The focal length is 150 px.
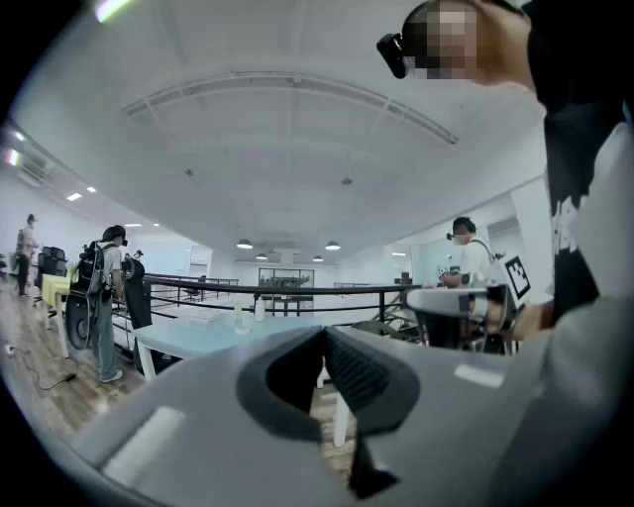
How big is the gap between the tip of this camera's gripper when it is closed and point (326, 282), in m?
7.80

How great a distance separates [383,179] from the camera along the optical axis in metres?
3.39

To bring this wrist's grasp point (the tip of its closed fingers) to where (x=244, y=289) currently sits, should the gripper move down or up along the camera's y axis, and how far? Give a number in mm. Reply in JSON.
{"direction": "down", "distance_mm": 306}

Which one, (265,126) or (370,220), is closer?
(265,126)

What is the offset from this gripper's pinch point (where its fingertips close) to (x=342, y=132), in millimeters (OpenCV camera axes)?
(389, -2227, 2115)

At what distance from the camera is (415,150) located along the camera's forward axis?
7.765ft

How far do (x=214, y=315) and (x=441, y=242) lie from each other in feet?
18.73

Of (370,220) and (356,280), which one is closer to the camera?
(370,220)

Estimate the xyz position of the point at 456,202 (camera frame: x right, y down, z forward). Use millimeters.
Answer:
(2411, -909, 2030)

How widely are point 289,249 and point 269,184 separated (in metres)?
3.86

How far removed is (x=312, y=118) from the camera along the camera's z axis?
6.430 ft

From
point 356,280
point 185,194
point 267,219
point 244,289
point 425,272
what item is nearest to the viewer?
point 244,289

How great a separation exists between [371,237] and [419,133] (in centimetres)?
334.0

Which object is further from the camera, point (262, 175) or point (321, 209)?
point (321, 209)

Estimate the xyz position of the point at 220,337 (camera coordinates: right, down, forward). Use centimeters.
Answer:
(-57.5, 48.4, 70.4)

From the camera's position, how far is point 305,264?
7.83 metres

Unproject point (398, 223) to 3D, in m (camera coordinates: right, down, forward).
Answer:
(2.073, -0.801, 3.636)

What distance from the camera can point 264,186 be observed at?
373.0 centimetres

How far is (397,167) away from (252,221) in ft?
17.24

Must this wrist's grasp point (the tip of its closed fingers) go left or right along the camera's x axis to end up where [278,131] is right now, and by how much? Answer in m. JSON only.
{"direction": "left", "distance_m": 0.737}

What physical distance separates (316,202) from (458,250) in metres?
4.53

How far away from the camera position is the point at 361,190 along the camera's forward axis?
3907 millimetres

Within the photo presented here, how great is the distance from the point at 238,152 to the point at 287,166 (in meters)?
1.12

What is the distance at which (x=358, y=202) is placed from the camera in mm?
4466

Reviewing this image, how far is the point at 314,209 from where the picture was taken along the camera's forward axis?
4907 mm

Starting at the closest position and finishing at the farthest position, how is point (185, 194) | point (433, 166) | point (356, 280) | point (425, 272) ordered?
point (433, 166) → point (185, 194) → point (425, 272) → point (356, 280)

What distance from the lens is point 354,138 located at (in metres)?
2.33
